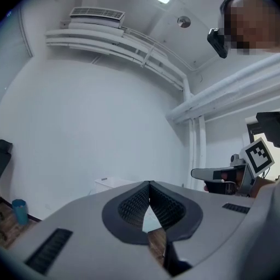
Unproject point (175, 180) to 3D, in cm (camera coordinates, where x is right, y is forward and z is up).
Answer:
(63.8, 132.9, -74.6)

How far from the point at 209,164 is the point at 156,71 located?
1.865 meters

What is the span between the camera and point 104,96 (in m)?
1.107

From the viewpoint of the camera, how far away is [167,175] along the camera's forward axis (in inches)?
50.33

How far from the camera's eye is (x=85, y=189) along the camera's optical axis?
0.822m

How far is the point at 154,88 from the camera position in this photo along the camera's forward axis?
4.987 feet

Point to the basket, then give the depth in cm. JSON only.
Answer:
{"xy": [110, 184], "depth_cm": 75.2}

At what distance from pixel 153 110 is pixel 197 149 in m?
0.974

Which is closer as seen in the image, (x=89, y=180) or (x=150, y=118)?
(x=89, y=180)

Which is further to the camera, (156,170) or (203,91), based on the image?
(156,170)

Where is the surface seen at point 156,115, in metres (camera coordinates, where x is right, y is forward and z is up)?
(0.278, 1.401, 0.439)

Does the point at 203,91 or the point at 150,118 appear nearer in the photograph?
the point at 203,91

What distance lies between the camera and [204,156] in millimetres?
960

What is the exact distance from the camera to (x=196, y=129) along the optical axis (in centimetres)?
121.4

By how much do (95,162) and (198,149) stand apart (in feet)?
4.788

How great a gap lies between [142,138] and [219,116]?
4.483 ft

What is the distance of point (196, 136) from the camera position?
3.887ft

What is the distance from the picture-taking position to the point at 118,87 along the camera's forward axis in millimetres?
1217
